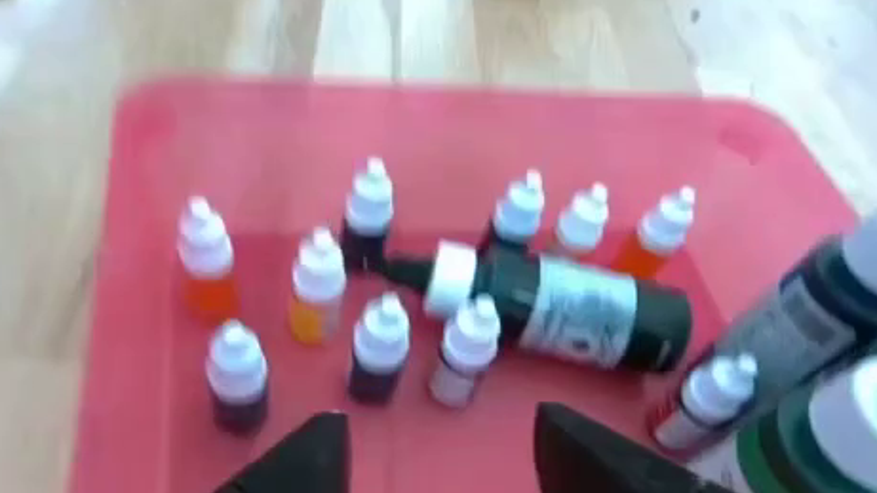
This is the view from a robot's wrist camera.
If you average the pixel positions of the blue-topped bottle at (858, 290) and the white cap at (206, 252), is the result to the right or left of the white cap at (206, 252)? right
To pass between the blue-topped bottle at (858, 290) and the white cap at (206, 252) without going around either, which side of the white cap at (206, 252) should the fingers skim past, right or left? right
